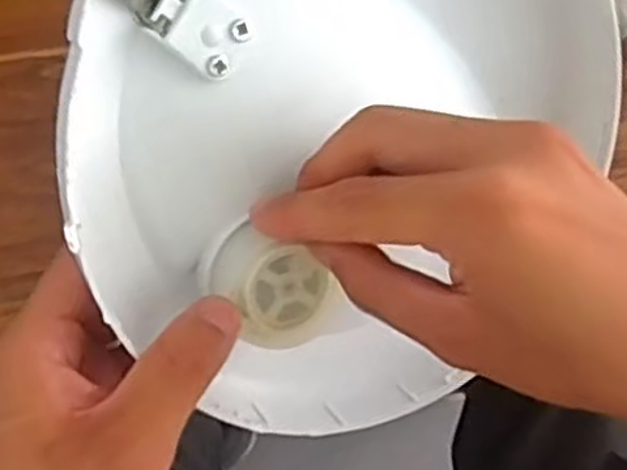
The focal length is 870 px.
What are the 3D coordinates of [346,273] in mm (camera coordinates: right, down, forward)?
(10, 12, 275)

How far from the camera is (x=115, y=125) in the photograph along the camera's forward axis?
27.1cm

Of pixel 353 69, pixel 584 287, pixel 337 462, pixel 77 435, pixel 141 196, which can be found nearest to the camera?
pixel 584 287

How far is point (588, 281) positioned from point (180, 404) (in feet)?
0.398

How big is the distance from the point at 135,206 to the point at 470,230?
4.43 inches

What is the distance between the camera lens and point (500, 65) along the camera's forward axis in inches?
13.32

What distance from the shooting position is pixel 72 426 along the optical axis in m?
0.256

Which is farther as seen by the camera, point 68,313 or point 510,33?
point 510,33

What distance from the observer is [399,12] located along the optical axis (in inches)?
12.59

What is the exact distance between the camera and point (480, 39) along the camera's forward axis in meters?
0.332

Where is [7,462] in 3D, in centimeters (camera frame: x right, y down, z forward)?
(-8.9, 6.6, 25.2)

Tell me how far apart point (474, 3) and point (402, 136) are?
95 mm

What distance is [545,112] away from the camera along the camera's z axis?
34.7 centimetres

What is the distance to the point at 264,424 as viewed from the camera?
0.299 meters

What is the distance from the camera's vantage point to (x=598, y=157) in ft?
1.126

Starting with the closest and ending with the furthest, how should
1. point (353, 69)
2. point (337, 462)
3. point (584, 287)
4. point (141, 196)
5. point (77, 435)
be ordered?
point (584, 287)
point (77, 435)
point (141, 196)
point (353, 69)
point (337, 462)

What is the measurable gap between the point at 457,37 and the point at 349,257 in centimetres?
11.0

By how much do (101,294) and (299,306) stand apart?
6.9 cm

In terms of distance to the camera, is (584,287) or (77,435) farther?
(77,435)

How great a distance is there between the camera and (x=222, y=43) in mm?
270

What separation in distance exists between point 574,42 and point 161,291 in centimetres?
17.7

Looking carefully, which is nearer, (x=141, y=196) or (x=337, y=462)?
(x=141, y=196)

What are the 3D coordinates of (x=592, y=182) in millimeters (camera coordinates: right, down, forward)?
(75, -14, 240)
